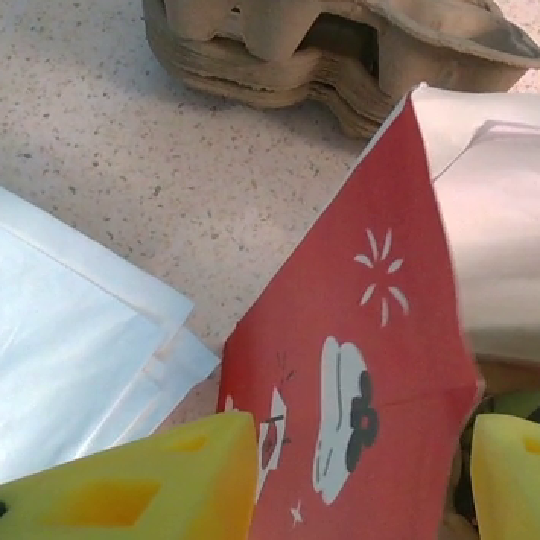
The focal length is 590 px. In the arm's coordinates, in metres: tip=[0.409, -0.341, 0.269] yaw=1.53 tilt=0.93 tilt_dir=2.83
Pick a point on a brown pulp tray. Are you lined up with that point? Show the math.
Brown pulp tray: pixel (256, 12)
Going straight down, the gripper lands at: (206, 468)
Error right in the image ≈ -0.011 m (measured parallel to the ground, though from here the point appears right of the landing spot)
Error up in the image ≈ 0.196 m
Image right, in the arm's axes = (cos(yaw), sin(yaw)) = (cos(1.53), sin(1.53)) = (0.041, 0.999)
Image up, in the arm's axes = (-sin(yaw), cos(yaw)) = (-0.999, 0.041)
Move = error right · image right + error up · image up = -0.011 · (0.041, 0.999) + 0.196 · (-0.999, 0.041) = (-0.196, -0.003) m
Target = tip + move = (0.409, -0.341) + (-0.196, -0.003) = (0.213, -0.344) m
Length of the move = √((-0.196)² + (-0.003)²) = 0.196 m
Lined up (within 0.02 m)? 0.196 ≥ 0.02, so no
